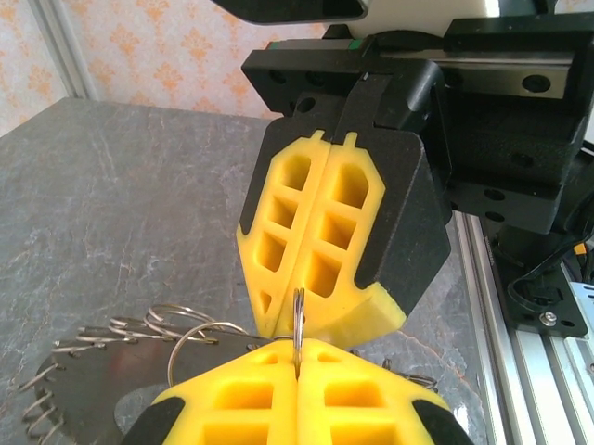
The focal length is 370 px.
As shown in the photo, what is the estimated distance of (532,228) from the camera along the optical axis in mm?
123

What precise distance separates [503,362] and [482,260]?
4.69 inches

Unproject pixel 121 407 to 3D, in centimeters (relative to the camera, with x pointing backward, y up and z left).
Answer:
(-28.6, -14.6, 13.6)

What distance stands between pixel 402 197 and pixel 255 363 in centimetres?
5.0

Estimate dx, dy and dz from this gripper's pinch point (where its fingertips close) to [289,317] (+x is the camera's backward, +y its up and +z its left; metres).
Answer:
(-0.008, 0.009, 0.002)

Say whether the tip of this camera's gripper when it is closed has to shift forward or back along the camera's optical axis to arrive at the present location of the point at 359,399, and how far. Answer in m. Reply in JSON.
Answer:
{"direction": "back", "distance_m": 0.020}

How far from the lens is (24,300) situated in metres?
0.36

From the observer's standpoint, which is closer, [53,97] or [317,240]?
[317,240]

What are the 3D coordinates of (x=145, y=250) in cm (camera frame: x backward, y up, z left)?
(-41.0, -3.1, 16.6)

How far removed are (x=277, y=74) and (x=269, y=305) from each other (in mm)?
77

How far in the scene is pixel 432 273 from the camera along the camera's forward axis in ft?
0.38

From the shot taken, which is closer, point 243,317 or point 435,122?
point 435,122

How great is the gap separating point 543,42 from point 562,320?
353 millimetres

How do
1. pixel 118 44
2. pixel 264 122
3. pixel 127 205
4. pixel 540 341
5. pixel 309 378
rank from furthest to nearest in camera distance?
pixel 118 44 > pixel 264 122 > pixel 127 205 > pixel 540 341 > pixel 309 378

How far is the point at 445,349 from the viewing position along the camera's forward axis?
32.8 cm

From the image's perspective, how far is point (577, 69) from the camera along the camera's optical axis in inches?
3.25

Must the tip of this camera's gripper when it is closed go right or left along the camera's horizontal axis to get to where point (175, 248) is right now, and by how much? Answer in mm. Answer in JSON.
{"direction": "left", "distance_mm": 133}

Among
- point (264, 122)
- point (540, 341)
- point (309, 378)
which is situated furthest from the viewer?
point (264, 122)

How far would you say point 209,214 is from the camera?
0.46 metres

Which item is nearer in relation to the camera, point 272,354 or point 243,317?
point 272,354

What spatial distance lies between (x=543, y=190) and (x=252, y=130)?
54.5 cm

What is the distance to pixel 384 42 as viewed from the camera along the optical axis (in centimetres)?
10.5

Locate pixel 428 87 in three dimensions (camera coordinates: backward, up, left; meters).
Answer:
(-0.090, 0.034, -0.034)

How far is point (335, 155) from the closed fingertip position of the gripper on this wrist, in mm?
54

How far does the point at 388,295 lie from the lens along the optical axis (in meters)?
0.09

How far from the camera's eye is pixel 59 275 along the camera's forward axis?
383 millimetres
